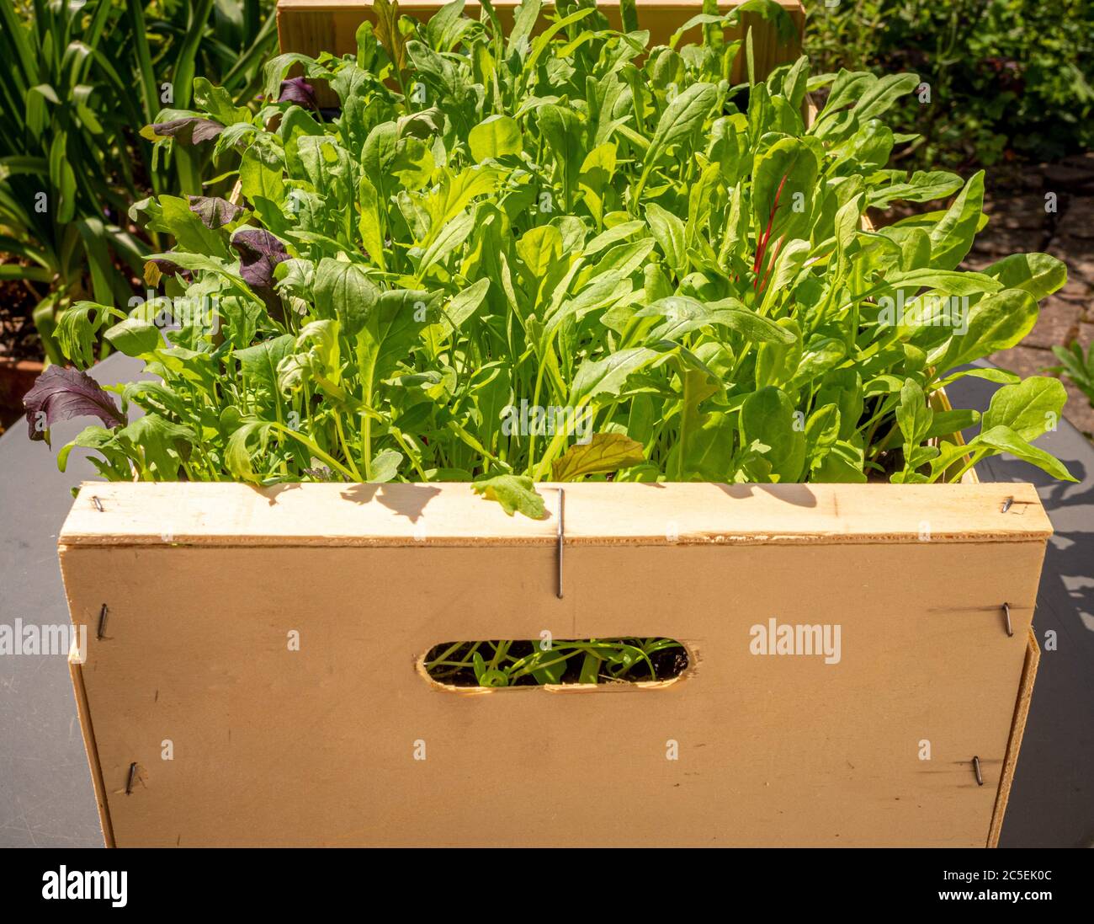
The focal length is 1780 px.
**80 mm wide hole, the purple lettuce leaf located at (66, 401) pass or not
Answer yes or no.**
yes

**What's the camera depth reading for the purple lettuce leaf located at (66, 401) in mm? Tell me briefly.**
It's 656 mm away.

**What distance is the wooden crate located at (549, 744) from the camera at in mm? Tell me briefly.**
Its depth is about 645 mm.

